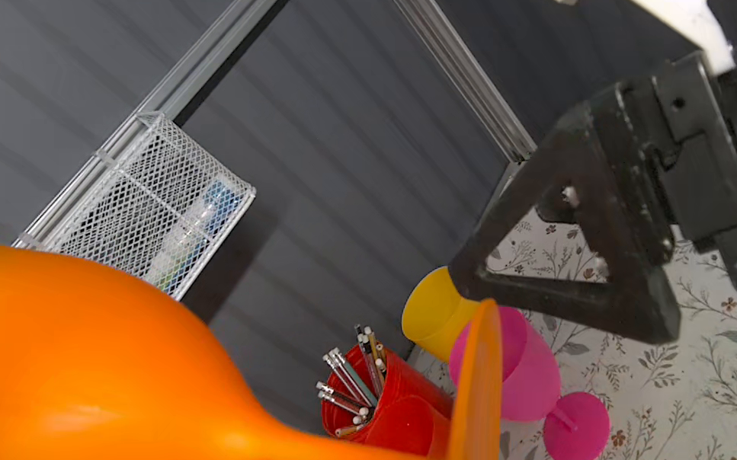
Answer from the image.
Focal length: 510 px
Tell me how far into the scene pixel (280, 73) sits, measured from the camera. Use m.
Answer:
about 0.684 m
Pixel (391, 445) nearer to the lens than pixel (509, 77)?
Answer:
yes
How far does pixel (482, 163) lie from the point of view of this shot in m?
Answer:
about 0.880 m
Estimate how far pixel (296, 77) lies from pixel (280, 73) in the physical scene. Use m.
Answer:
about 0.021 m
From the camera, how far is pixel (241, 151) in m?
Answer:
about 0.660 m
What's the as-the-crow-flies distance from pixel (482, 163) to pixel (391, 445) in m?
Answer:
about 0.523 m
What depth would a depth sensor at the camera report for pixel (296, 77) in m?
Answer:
about 0.695 m
